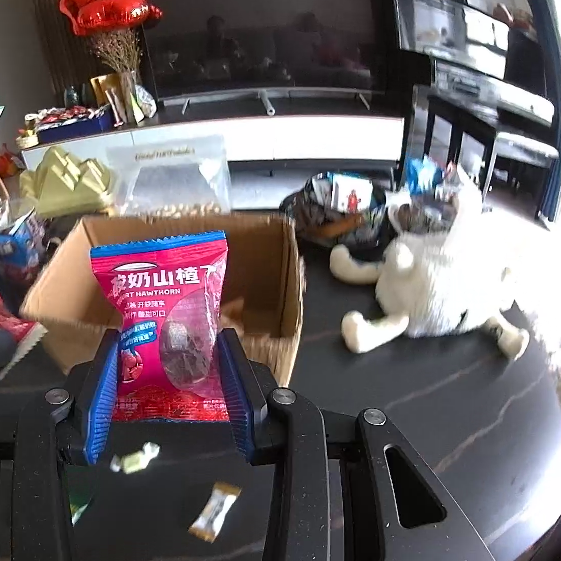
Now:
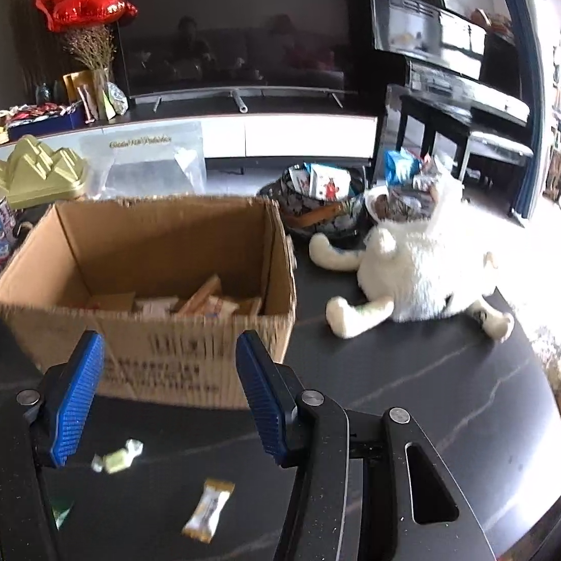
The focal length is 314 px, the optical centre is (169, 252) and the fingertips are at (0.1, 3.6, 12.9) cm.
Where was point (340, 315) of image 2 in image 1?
[354, 330]
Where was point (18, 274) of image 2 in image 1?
[47, 289]
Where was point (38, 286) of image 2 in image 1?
[66, 300]
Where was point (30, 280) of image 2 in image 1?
[59, 295]
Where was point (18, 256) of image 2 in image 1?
[46, 271]
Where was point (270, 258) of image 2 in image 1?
[286, 276]
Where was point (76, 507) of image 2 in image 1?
[92, 503]
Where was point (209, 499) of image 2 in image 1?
[216, 501]
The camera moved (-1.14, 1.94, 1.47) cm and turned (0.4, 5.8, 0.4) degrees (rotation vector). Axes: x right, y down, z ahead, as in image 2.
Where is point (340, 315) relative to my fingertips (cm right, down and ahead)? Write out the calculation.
Same point in image 1: (354, 330)
Lens distortion: too large to triangulate
Depth by eye ≈ 31.1 cm
Right of the camera ≈ 19.3 cm
Down from the camera ≈ 7.1 cm
Offset = (right, down, depth) - fingertips = (19.3, 7.1, 31.1) - (0.1, 3.6, 12.9) = (19.2, 3.5, 18.2) cm
Would the fingertips close on that exact spot? no
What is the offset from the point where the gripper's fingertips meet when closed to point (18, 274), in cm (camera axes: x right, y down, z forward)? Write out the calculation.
Same point in image 1: (47, 289)
Lens distortion: significant, but it mostly cancels in the depth
Without the rotation = (47, 289) rotated by (-0.4, -5.8, -0.4) degrees = (9, 294)
Parallax in y = 294 - 274 = 20 px
Pixels from centre = 294 - 252 = 42 px
Depth = (focal length × move down - pixels from centre × move ahead) / parallax = (314 × 1.94 - 42 × 1.47) / 20 = (609.16 - 61.74) / 20 = 547.42 / 20 = 27.4 cm
Right of the camera ≈ -14.4 cm
Down from the camera ≈ 2.1 cm
Offset = (right, down, depth) - fingertips = (-14.4, 2.1, 27.4) - (0.1, 3.6, 12.9) = (-14.5, -1.5, 14.5) cm
Would the fingertips close on that exact spot? no
